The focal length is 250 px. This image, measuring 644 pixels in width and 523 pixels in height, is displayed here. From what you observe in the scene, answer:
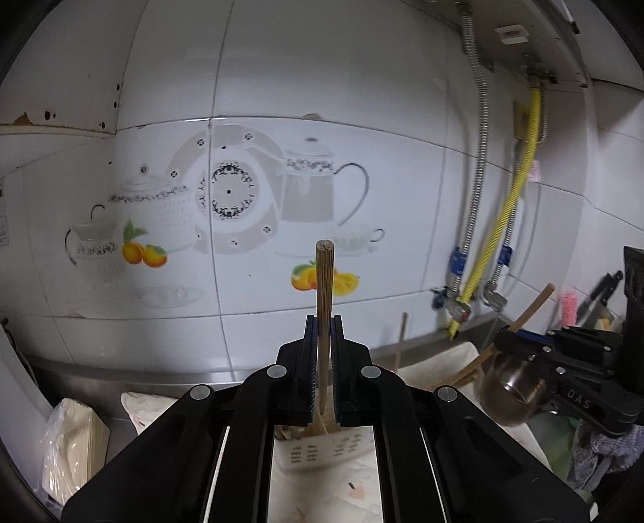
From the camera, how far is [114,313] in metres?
0.252

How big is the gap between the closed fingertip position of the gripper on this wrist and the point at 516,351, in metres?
0.155

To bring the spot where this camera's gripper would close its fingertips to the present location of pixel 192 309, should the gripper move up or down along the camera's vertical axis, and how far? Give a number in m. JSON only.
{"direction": "down", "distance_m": 0.031}

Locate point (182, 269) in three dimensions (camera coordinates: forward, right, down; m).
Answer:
(0.270, -0.174, 0.011)

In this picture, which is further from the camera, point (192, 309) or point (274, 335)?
point (274, 335)

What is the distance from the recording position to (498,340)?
15.8 cm

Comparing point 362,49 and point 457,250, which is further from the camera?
point 457,250

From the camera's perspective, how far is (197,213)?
0.830ft

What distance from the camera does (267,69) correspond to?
215mm

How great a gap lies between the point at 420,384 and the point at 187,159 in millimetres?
557

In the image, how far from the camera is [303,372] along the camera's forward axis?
8.7cm

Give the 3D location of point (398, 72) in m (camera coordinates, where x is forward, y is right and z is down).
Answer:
(0.258, 0.102, -0.258)

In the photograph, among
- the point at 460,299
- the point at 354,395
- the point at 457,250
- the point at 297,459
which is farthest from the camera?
the point at 460,299

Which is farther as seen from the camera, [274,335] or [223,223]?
[274,335]

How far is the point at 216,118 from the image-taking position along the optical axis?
8.67 inches

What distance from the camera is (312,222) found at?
304 millimetres

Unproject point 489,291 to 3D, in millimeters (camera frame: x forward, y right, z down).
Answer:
(438, 348, 67)

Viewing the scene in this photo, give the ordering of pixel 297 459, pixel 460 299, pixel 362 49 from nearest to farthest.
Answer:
1. pixel 362 49
2. pixel 297 459
3. pixel 460 299

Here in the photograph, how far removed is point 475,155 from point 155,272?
0.523 metres

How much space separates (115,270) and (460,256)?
0.516 metres

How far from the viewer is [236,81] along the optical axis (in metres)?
0.209

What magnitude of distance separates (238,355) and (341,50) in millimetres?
452

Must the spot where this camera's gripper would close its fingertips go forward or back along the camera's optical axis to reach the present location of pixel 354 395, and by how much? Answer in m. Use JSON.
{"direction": "back", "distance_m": 0.057}

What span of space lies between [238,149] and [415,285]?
1.120ft

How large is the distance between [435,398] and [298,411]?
1.75 inches

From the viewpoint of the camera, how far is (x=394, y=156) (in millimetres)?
304

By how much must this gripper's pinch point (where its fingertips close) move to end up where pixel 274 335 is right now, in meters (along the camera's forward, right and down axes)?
(0.220, -0.074, 0.077)
